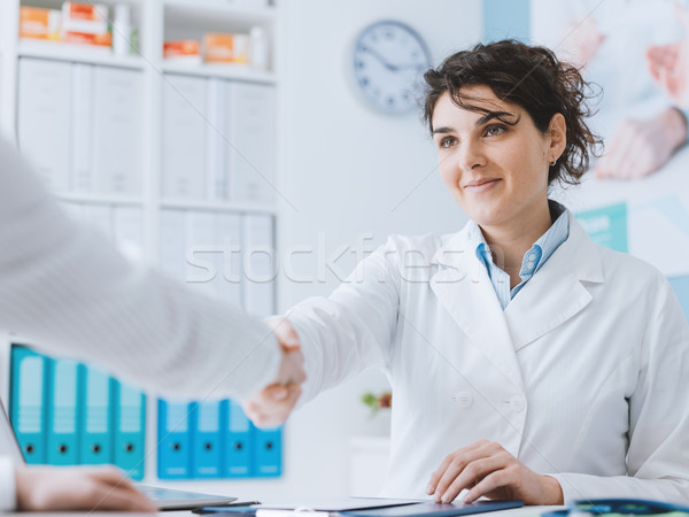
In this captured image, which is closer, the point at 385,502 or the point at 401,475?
the point at 385,502

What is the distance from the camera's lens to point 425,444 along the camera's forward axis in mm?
1380

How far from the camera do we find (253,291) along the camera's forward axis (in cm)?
254

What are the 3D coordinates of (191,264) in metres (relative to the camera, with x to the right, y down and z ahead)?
(-0.50, 0.02, 2.49)

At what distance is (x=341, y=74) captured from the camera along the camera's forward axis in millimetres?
2867

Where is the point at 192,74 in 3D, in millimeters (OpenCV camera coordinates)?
(-518, -628, 2594)

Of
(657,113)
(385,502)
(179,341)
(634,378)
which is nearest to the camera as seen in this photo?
(179,341)

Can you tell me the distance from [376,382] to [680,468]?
1.59m

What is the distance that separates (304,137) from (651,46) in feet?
3.90

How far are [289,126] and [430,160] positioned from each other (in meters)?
0.59

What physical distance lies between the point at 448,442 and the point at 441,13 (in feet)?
7.15

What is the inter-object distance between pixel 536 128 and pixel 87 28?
1633 millimetres

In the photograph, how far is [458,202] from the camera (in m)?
1.56

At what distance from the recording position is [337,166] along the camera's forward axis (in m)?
2.82

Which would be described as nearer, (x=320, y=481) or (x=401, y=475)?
(x=401, y=475)

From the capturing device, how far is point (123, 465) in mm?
2324

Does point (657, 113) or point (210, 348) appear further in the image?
point (657, 113)

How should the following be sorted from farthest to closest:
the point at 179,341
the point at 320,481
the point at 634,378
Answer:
the point at 320,481 > the point at 634,378 > the point at 179,341

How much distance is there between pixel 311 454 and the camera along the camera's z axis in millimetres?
2613

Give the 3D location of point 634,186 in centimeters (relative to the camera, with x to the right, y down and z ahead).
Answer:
(88, -22, 230)

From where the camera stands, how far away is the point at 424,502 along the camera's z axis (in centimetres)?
104

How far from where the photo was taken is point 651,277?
143 centimetres

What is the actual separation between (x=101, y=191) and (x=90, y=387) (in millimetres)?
625
